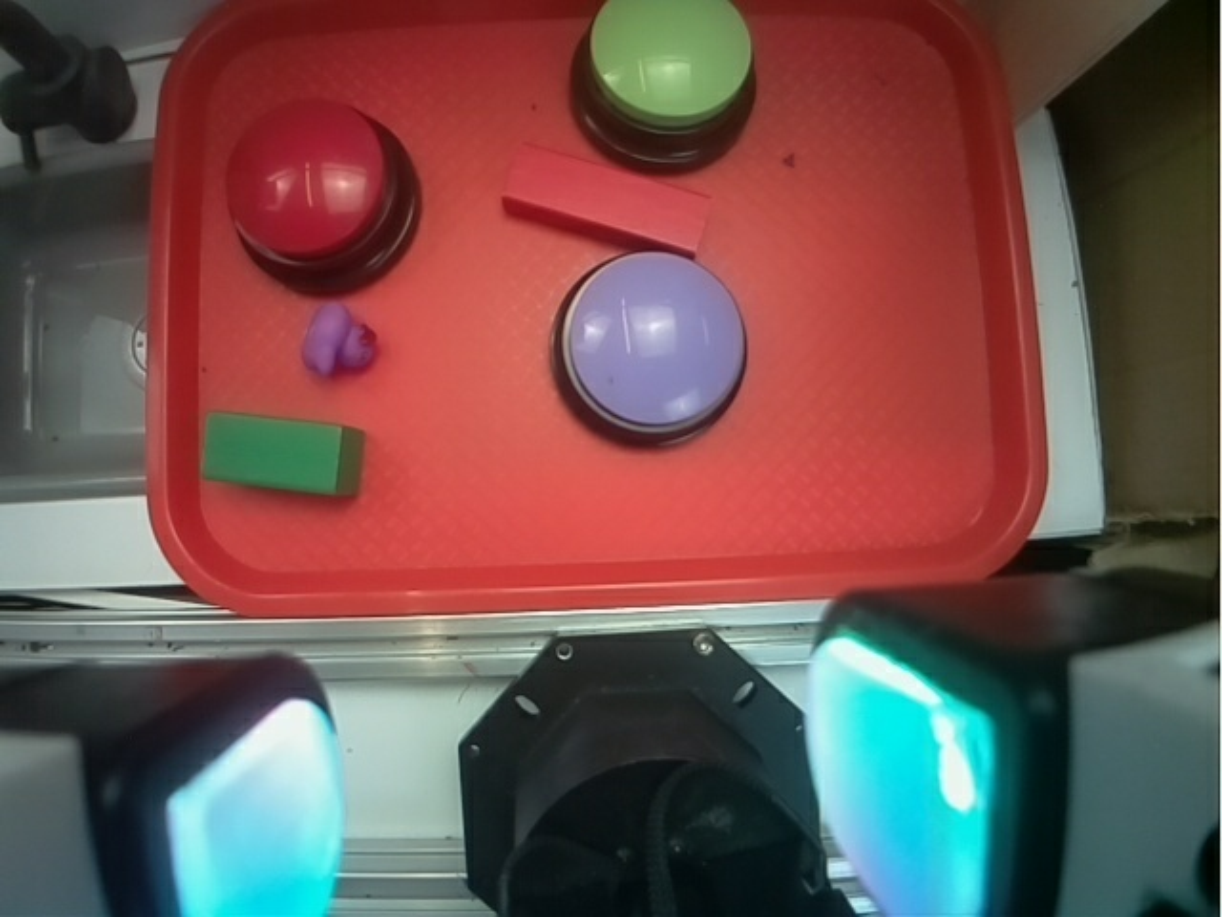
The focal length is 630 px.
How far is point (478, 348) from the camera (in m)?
0.29
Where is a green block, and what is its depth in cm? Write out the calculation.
Position in the image: (283, 453)
Endpoints: (204, 446), (362, 464)
Size in pixels = √((362 − 204)² + (464 − 446)²) = 159 px
Actual size ≈ 6.5 cm
Depth = focal length × actual size / size in pixels = 630 × 6.5 / 159 = 25.8 cm
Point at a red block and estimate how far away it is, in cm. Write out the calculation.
Position in the image: (606, 201)
Endpoints: (509, 176), (703, 229)
Size in pixels = √((703 − 509)² + (229 − 176)²) = 201 px
Actual size ≈ 9.0 cm
Depth = focal length × actual size / size in pixels = 630 × 9.0 / 201 = 28.2 cm
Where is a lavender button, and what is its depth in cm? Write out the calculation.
Position in the image: (653, 344)
Endpoints: (560, 344), (745, 344)
Size in pixels = 745 − 560 = 185 px
Actual size ≈ 7.8 cm
Depth = focal length × actual size / size in pixels = 630 × 7.8 / 185 = 26.6 cm
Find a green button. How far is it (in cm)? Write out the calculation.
Position in the image: (669, 67)
Endpoints: (589, 64), (751, 64)
Size in pixels = 751 − 589 = 162 px
Actual size ≈ 6.9 cm
Depth = focal length × actual size / size in pixels = 630 × 6.9 / 162 = 26.8 cm
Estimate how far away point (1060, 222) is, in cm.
29.3
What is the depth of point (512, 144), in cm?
29.1
